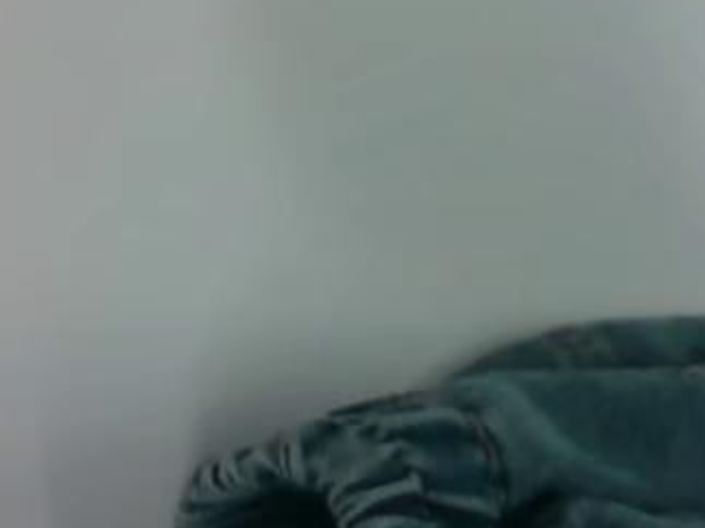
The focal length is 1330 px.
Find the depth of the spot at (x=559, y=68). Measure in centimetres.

around 34.1 cm

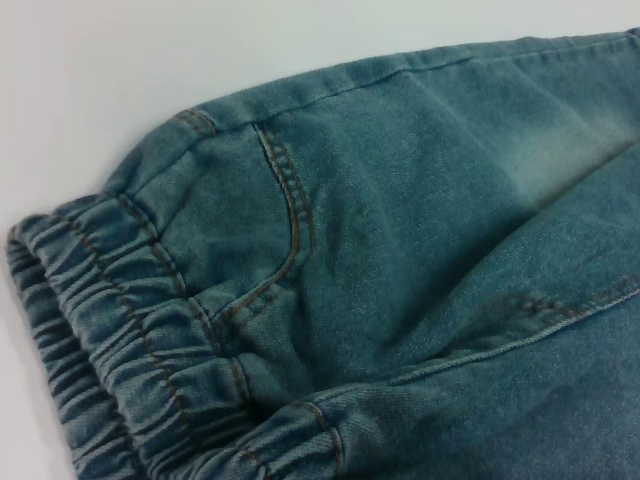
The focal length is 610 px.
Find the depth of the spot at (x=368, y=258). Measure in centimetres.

around 27.5 cm

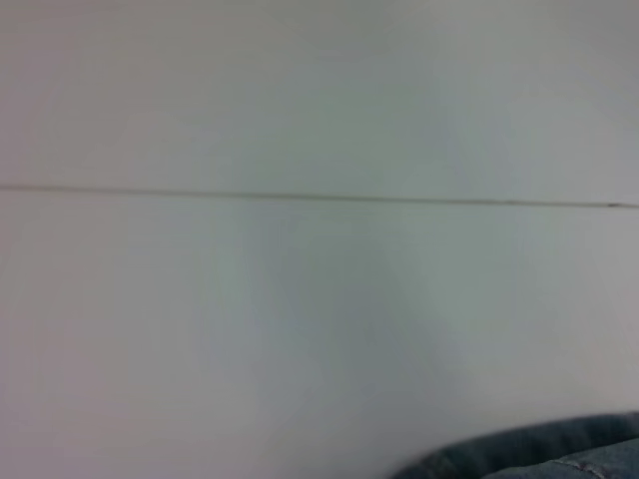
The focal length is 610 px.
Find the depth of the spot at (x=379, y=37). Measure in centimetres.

around 54.7 cm

